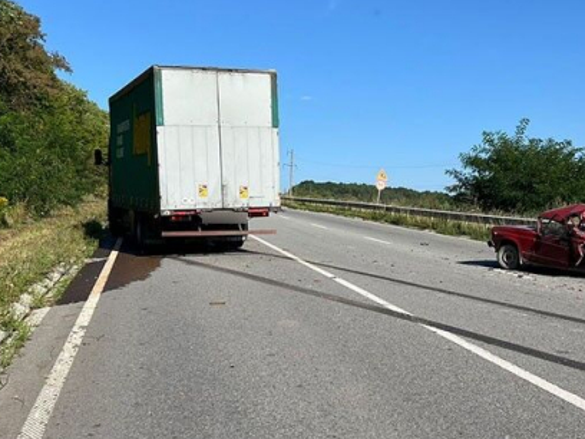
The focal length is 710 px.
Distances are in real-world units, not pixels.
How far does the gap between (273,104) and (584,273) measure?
24.5 ft

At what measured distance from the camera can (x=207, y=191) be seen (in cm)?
1571

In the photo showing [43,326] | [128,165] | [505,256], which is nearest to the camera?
[43,326]

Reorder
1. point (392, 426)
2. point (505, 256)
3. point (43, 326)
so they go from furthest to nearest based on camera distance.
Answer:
point (505, 256) → point (43, 326) → point (392, 426)

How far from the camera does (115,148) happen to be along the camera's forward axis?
68.3 feet

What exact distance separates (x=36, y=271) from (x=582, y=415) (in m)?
9.38

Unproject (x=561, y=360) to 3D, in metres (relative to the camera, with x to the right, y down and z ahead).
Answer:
(2.50, 1.31, 6.48)

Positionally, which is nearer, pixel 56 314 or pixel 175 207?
pixel 56 314

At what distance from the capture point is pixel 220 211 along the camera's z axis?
52.0 feet

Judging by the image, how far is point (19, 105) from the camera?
41.3 meters

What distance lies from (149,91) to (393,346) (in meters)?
10.1

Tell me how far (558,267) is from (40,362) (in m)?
9.62

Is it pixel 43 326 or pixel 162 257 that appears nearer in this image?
pixel 43 326

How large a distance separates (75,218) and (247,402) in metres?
21.9

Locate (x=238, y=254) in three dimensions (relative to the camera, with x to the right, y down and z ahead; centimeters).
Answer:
(-122, 80, 1642)

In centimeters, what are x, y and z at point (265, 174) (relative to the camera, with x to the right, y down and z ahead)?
(-59, -102, 1620)

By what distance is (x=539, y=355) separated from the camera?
22.0 feet

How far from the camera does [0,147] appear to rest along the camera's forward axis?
23.7 m

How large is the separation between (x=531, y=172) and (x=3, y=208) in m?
29.1

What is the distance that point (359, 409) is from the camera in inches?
205

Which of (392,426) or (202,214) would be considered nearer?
(392,426)

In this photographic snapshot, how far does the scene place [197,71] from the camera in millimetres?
15260

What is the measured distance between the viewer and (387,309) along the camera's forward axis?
919cm
